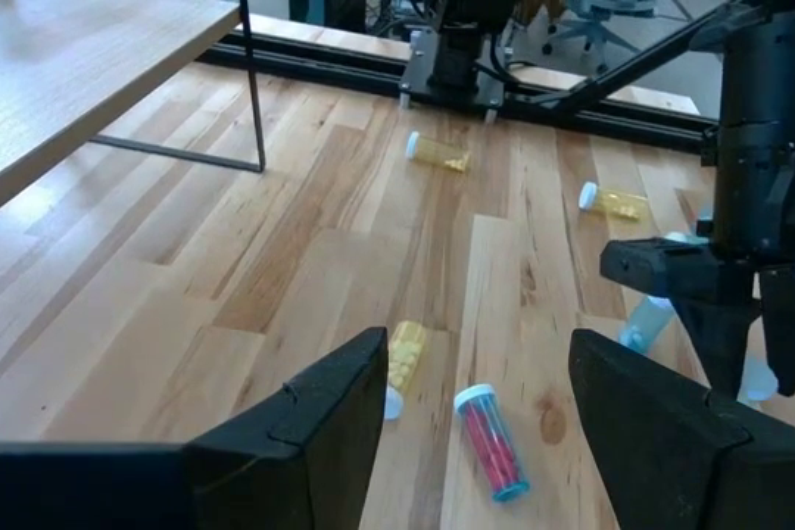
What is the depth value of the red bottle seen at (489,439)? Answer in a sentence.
The picture puts the red bottle seen at (489,439) at a depth of 27.3 centimeters.
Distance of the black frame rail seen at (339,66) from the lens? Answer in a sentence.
The distance from the camera to the black frame rail seen at (339,66) is 58.9 centimeters.
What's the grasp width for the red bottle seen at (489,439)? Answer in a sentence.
The physical width of the red bottle seen at (489,439) comes out to 2.2 centimeters.
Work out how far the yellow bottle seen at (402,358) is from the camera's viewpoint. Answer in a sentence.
The scene depth at the yellow bottle seen at (402,358) is 32.1 centimeters.
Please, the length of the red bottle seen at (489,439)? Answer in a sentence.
From one end to the other, the red bottle seen at (489,439) is roughly 6.5 centimeters.
